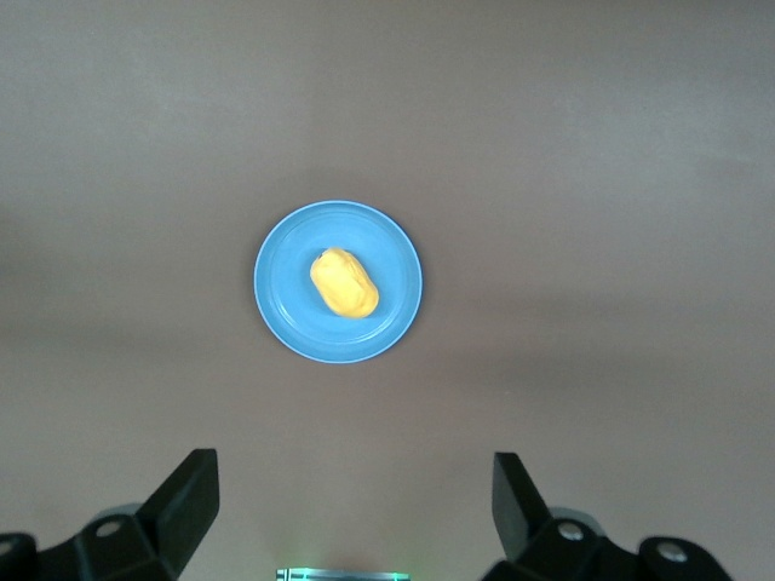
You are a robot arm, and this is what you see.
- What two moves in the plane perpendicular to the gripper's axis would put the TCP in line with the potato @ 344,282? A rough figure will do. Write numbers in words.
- left by four centimetres, up by three centimetres
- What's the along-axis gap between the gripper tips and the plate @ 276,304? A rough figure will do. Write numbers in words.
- forty-one centimetres
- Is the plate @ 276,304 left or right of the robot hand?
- left
